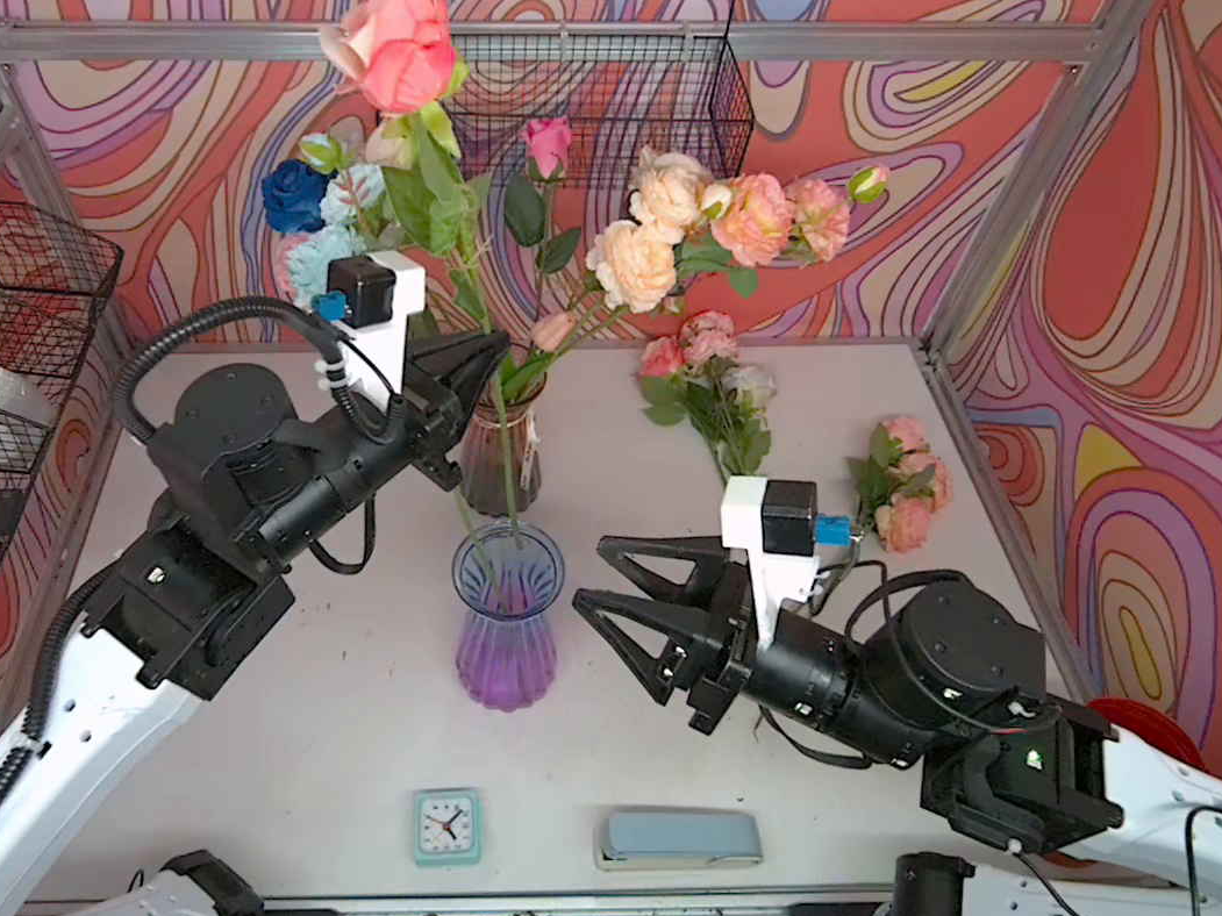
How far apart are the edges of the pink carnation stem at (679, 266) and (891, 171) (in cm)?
18.7
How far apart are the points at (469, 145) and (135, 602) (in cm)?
75.3
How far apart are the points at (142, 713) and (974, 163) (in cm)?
112.5
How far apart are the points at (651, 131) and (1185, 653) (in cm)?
78.8
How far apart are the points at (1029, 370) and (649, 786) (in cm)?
72.6
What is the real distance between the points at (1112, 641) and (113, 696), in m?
1.016
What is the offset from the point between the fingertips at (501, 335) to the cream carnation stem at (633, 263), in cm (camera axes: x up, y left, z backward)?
7.7, -11.1, -15.0
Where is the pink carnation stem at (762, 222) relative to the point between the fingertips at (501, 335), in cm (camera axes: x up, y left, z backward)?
10.9, -21.7, -14.0
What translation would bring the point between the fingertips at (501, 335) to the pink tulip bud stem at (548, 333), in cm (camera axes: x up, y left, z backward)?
3.1, -4.7, -26.7
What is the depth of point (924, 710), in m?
0.425
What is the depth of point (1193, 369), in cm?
82.1
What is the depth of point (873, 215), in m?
1.134
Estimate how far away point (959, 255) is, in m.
1.186
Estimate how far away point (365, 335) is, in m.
0.461
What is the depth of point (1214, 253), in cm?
79.9
